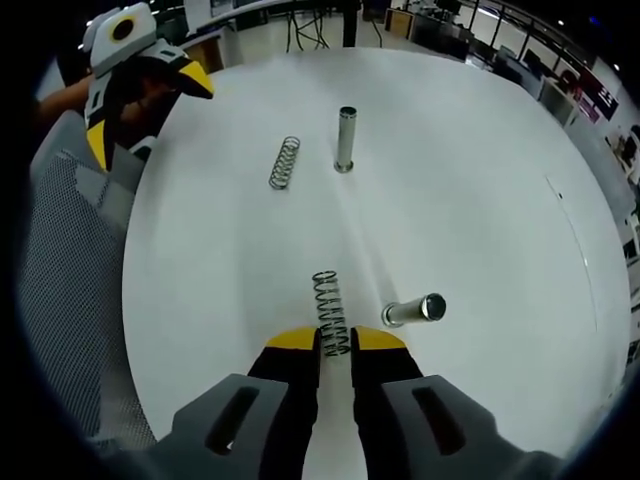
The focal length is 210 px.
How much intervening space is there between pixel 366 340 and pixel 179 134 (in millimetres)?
315

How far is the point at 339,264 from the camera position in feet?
0.46

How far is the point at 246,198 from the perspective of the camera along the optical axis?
16.2 centimetres

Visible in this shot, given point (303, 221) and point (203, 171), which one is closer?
point (303, 221)

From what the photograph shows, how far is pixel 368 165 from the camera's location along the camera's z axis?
17.6 centimetres

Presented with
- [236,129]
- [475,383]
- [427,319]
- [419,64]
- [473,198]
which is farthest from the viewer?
[419,64]

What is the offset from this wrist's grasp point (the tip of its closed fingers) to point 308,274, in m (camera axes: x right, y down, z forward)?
(-0.017, -0.036, 0.010)

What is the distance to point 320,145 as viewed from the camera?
187 mm

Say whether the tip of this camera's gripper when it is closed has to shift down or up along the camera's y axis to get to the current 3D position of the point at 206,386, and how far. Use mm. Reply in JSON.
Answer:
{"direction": "down", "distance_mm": 42}

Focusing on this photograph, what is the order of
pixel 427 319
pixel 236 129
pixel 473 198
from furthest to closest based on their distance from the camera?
1. pixel 236 129
2. pixel 473 198
3. pixel 427 319

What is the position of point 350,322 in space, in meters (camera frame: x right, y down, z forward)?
(0.013, 0.054, 0.122)

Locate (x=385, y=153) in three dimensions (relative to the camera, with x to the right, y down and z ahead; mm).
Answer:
(53, -77, 183)

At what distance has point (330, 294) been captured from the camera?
0.426 ft

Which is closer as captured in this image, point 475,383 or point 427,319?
point 427,319

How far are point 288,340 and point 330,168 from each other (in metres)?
0.14

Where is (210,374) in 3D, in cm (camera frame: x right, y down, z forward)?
(-8.0, 9.4, 10.4)

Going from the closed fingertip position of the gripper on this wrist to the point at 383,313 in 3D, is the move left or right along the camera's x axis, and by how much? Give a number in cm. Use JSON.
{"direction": "right", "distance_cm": 3.0}

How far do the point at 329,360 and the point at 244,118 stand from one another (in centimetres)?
26.0

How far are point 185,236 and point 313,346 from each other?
0.448ft

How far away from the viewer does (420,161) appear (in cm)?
18.0

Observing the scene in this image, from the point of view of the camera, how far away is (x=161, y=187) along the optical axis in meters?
0.17

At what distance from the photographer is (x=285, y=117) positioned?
0.21 meters

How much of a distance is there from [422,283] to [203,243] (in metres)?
0.16

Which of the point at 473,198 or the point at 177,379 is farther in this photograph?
the point at 473,198

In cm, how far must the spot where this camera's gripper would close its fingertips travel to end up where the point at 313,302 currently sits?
2.4

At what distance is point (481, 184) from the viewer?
172 millimetres

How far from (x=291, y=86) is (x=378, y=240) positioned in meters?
0.26
